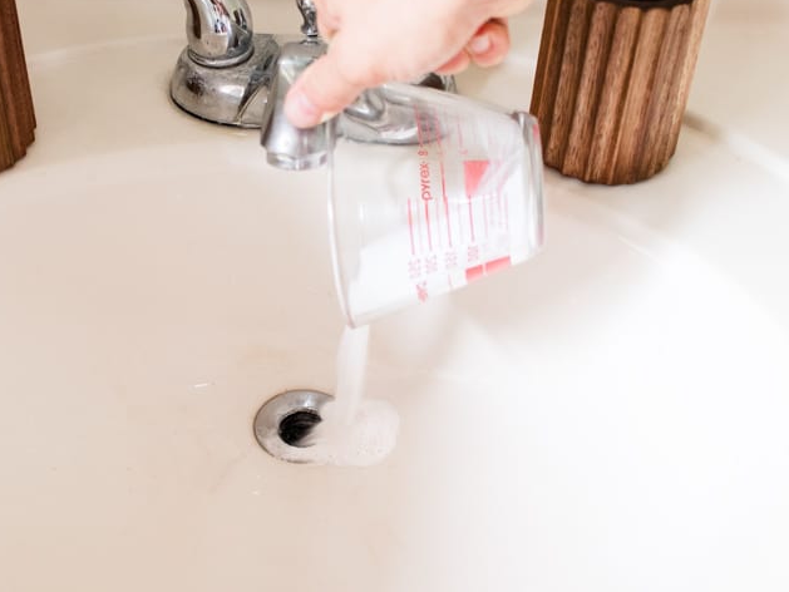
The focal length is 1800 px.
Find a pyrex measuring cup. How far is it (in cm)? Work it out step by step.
Location: (429, 197)
Endpoints: (339, 295), (512, 114)
Span in pixels = sqrt((512 - 339)**2 + (295 - 114)**2) = 250 px
Physical span ~ 10.8 cm
Depth = focal length * physical span / span in pixels = 1800 * 10.8 / 250 = 77.8 cm
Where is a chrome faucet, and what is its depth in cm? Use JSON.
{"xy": [250, 63], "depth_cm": 91.3}
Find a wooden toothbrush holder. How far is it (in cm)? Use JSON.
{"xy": [619, 67], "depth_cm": 83.6}
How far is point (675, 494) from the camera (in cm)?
82.3
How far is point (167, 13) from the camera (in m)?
1.006
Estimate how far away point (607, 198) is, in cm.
88.8
